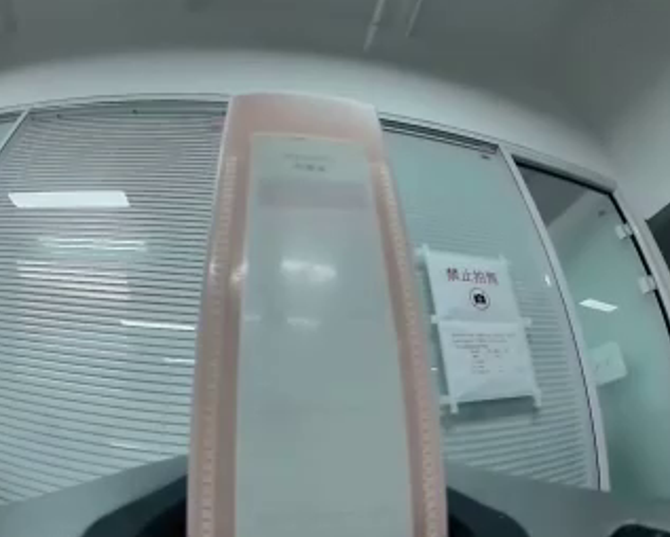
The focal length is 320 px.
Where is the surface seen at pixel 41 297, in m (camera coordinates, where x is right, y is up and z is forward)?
(-0.774, -0.063, 0.637)

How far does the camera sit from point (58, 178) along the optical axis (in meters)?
0.836

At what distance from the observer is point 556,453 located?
75.9 cm

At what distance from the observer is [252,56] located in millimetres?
1374

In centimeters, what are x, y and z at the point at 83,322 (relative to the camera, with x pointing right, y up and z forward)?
(-62.1, -12.6, 64.0)

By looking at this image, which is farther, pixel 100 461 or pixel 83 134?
pixel 83 134

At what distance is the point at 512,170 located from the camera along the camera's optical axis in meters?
1.352

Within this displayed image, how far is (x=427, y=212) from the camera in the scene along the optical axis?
1.089 m

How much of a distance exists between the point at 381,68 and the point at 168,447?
182.6 centimetres

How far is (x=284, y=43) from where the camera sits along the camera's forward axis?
1491mm

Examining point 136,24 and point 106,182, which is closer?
point 106,182

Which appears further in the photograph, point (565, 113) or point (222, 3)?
point (565, 113)

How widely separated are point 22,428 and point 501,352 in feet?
4.149

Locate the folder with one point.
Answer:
[307,352]

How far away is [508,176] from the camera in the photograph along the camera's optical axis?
1343 millimetres

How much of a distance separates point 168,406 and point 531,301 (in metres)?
1.123

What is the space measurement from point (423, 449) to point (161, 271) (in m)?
0.836

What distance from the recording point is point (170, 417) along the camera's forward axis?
58.9cm
